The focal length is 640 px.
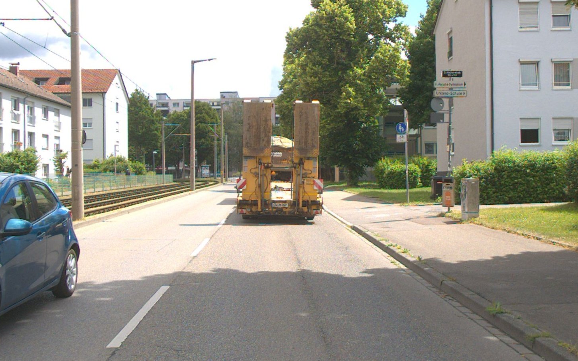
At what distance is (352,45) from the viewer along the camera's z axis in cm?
5037

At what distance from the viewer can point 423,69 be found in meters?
51.4

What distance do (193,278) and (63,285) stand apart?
1.81 m

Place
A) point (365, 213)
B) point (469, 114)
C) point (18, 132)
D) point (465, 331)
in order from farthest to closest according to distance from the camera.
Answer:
1. point (18, 132)
2. point (469, 114)
3. point (365, 213)
4. point (465, 331)

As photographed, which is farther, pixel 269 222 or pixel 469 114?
pixel 469 114

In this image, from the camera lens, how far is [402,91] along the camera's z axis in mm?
53706

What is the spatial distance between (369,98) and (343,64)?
3.78 metres

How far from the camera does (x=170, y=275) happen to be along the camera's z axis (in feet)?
30.5

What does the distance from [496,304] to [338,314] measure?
1684 millimetres

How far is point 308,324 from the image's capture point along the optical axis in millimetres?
6563

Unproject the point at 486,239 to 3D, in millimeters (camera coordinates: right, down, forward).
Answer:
(3961, 1125, 13037)

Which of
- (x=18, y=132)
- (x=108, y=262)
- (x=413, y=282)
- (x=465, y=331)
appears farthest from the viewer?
(x=18, y=132)

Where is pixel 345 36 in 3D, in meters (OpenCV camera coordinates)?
(4.19, -10.30, 48.20)

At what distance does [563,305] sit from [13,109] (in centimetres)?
5644

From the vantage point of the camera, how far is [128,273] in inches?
373

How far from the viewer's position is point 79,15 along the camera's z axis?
19.2m

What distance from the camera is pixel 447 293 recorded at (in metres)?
8.30

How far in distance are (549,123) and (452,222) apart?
15.6m

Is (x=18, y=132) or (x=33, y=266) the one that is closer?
(x=33, y=266)

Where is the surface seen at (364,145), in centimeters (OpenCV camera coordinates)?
(592, -262, 5046)

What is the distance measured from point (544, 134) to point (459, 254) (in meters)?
21.2

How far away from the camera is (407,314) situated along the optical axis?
7.05 meters

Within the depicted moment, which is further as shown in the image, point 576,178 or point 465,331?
point 576,178
